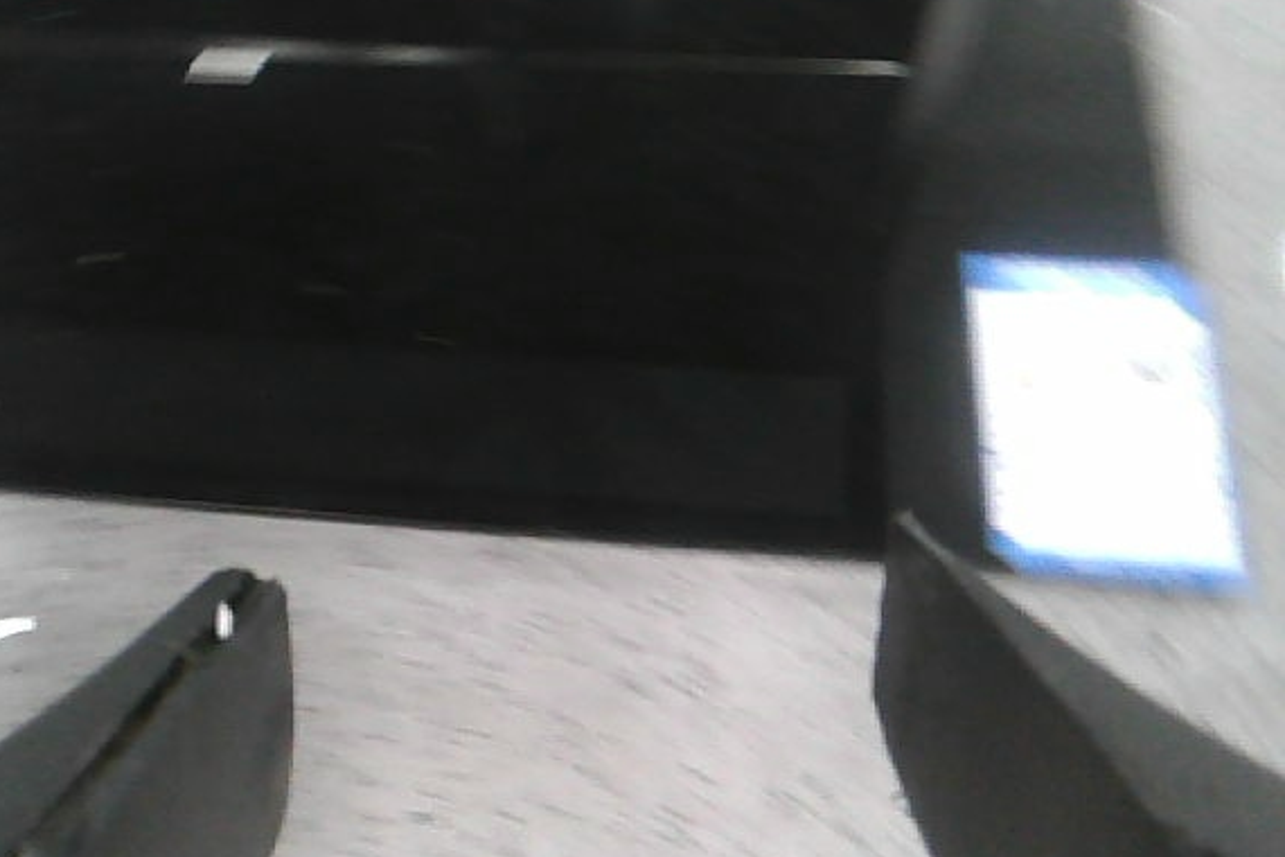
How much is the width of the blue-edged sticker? 2.2 inches
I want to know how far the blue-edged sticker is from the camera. 9.3 inches
